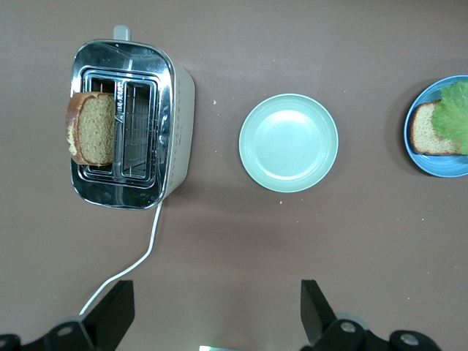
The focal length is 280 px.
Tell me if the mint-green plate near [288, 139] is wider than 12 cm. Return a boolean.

True

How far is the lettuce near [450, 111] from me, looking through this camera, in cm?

About 53.0 cm

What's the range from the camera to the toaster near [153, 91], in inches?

About 15.9 in

